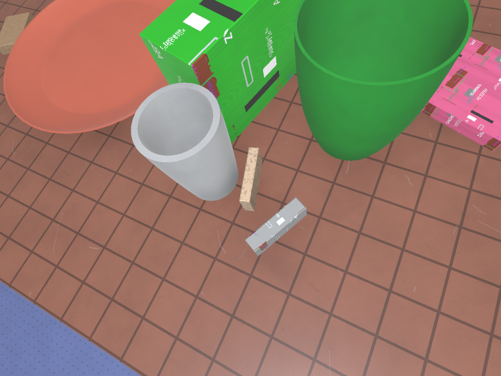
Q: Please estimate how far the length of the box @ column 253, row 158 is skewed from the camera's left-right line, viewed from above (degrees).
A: 81
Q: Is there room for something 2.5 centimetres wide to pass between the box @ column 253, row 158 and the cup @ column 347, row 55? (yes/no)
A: yes
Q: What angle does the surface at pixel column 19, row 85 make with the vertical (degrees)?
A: 66
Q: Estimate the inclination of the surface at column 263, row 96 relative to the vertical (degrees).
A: 0
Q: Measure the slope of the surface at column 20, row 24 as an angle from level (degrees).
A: 1
